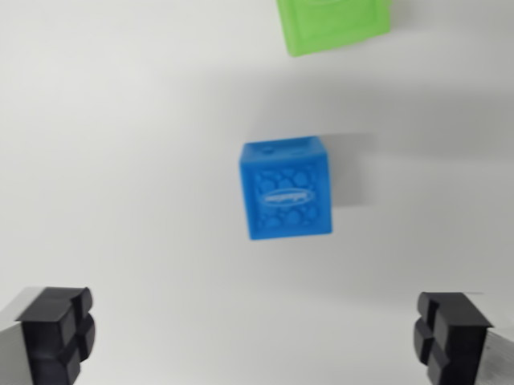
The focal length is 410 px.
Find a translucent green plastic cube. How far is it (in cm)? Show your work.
Location: (333, 24)
Edge pixels: (282, 28), (389, 28)
Span in pixels = 389 - 282 = 107 px
Actual span: about 5.8 cm
Distance from the camera = focal length * actual span / span in pixels = 410 * 5.8 / 107 = 22.2 cm
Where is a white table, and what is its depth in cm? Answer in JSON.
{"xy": [120, 160], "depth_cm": 29.5}
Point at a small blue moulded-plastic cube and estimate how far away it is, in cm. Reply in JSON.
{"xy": [286, 188], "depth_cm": 24.8}
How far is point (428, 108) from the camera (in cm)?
27.9
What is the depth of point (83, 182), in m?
0.301
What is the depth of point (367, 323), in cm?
33.5
